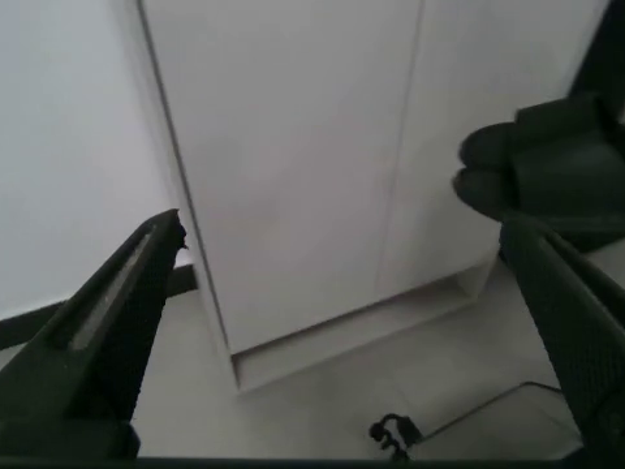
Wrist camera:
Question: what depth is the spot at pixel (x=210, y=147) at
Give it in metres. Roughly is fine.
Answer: approximately 0.36 m

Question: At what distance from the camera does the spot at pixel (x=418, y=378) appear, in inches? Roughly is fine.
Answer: approximately 28 in

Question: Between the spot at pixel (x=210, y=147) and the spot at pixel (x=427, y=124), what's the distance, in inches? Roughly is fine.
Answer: approximately 9 in

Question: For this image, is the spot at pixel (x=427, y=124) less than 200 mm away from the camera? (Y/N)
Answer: N

